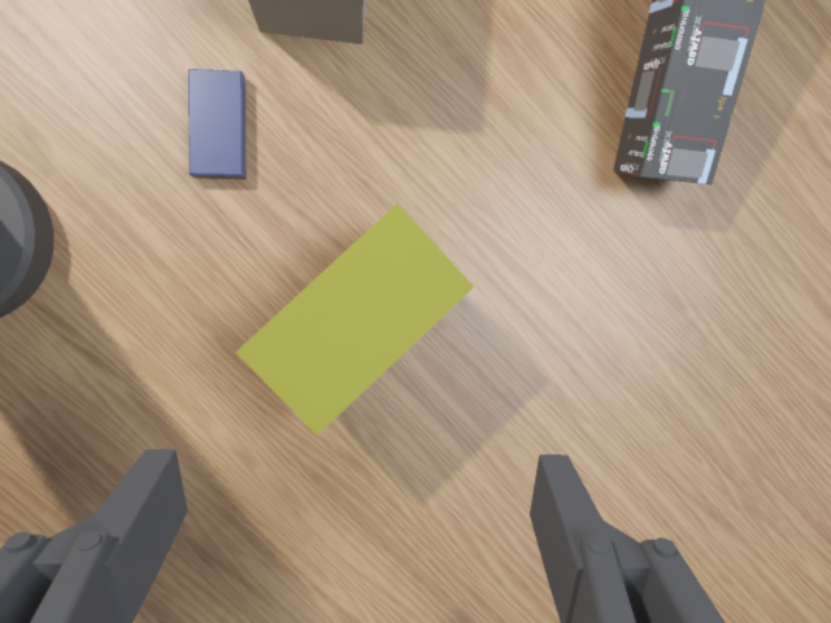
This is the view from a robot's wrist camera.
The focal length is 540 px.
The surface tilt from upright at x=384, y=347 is 90 deg.
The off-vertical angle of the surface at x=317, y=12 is 0 deg.
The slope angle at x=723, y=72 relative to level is 20 deg.
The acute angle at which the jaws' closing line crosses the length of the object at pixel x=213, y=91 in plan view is 89 deg.
